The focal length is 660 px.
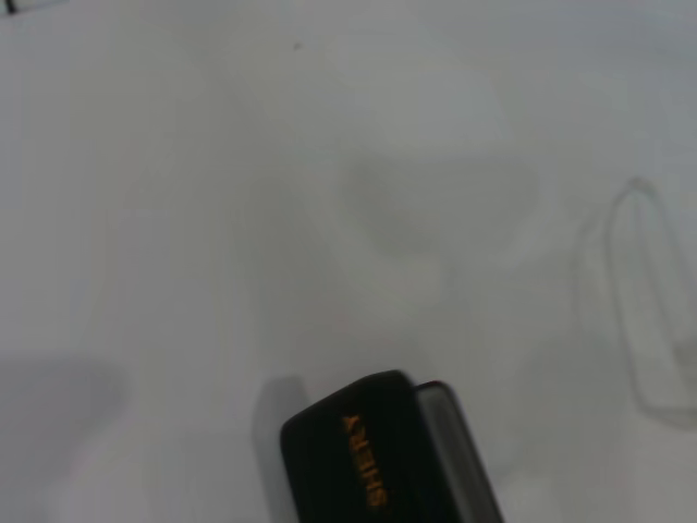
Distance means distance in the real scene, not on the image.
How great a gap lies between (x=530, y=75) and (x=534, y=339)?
16.2cm

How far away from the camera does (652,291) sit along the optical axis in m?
0.344

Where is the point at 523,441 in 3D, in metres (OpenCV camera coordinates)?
(0.082, 0.080, 0.300)

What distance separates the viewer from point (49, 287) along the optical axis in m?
0.286

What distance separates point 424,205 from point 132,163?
14.4 cm

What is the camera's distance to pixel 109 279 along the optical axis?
292mm

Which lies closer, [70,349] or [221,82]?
[70,349]

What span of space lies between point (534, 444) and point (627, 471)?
0.149ft

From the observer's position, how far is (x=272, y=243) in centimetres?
31.4

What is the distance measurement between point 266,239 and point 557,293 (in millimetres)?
147

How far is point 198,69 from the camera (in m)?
0.345

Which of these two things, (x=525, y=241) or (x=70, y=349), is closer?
(x=70, y=349)

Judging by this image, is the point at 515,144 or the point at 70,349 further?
the point at 515,144

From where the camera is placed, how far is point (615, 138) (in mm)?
382

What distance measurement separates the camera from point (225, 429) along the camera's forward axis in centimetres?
27.7

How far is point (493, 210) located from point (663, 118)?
13.6 cm

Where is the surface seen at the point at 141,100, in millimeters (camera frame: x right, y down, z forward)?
(-99, -81, 331)

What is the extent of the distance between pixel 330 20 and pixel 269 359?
0.647 feet

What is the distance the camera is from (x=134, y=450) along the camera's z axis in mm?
267

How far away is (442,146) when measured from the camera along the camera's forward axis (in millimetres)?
355

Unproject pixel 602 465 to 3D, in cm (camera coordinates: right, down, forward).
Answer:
(11.8, 9.1, 30.3)
